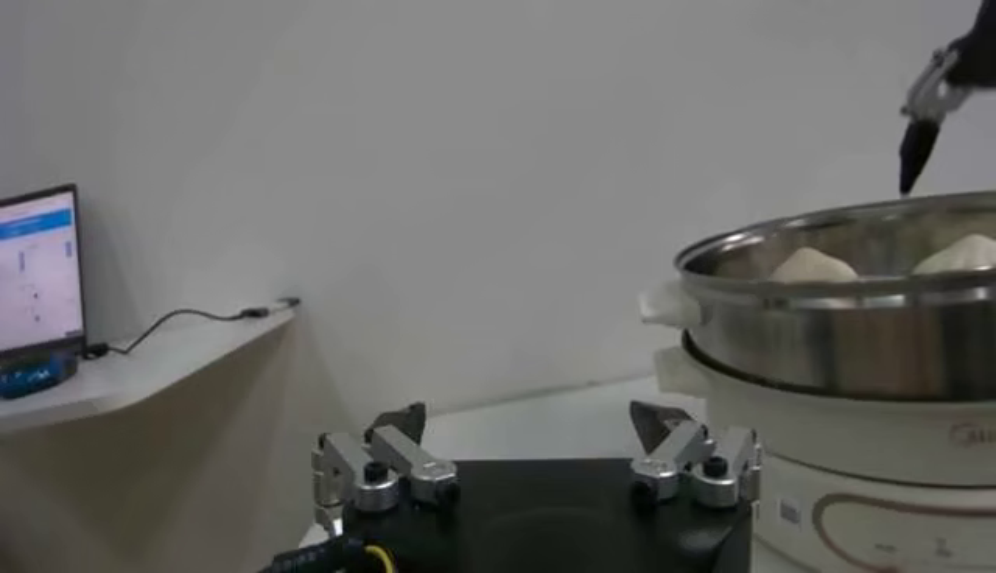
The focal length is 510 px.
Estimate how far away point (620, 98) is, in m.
0.69
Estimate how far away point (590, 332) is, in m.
0.76
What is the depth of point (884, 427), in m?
0.30
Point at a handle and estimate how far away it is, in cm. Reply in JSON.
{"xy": [669, 309], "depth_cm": 40.5}
